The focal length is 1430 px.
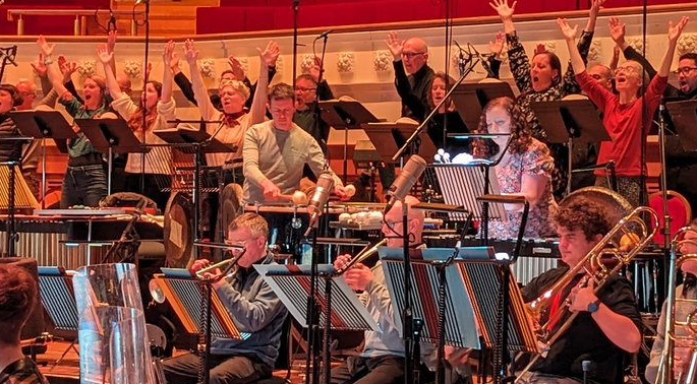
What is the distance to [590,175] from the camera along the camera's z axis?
7550 millimetres

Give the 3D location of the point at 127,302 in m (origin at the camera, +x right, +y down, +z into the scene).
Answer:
(-0.60, 0.30, 3.91)

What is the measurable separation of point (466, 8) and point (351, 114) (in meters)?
2.76

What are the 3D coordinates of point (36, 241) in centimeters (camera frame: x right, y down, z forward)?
(-184, 29, 857)

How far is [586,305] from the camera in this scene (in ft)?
14.6

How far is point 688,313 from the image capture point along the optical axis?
456 cm

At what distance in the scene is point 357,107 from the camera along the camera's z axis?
8273 mm

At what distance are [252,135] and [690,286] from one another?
369 centimetres

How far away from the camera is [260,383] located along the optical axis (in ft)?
20.8

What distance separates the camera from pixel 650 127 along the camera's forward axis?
26.2 ft

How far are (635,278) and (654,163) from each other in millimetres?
3005

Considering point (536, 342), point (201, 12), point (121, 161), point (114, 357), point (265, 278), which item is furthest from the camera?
point (201, 12)

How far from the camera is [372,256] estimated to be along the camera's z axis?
245 inches

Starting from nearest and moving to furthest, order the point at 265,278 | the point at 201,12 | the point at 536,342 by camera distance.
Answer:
the point at 536,342 → the point at 265,278 → the point at 201,12

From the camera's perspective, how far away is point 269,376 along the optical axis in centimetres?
640

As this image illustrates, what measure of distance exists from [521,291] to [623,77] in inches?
102

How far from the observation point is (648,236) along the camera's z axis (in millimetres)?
4592

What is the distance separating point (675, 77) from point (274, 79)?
3.54 metres

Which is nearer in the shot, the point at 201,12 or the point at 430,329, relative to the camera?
the point at 430,329

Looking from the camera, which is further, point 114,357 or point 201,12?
point 201,12

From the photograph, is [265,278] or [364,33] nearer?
[265,278]

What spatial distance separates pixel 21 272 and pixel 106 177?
6062 millimetres

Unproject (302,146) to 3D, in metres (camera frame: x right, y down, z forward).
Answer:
(-0.26, -0.25, 8.07)
